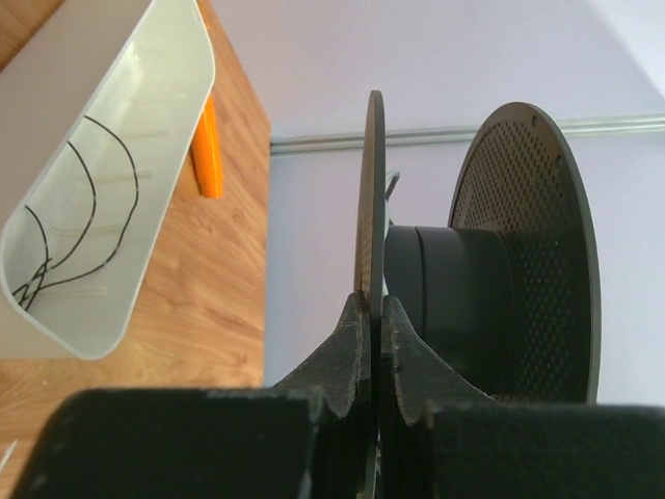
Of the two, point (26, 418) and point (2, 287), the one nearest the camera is point (2, 287).
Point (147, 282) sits 47.4 cm from the camera.
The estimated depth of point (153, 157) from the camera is 39.0 cm.
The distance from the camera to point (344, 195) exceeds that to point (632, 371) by 20.6 cm.
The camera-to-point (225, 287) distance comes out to 68.6 cm.
